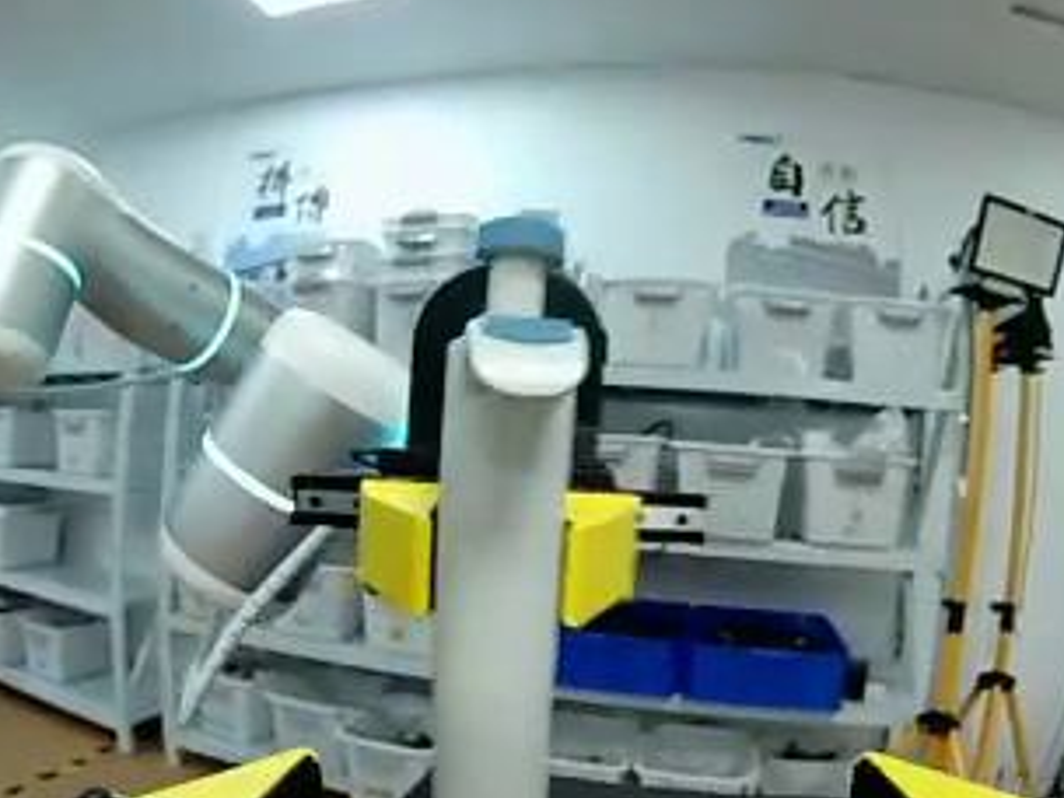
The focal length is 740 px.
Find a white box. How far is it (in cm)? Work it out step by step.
Position in the image: (743, 474)
Endpoints: (681, 488), (779, 495)
Apparent span = √((779 − 681)² + (495 − 488)²) = 98 px
Actual span ≈ 24.1 cm
Depth = focal length × actual span / apparent span = 740 × 24.1 / 98 = 182.0 cm
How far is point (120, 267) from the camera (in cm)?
49.3
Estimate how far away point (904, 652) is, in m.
2.161
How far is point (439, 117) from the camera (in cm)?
252.1
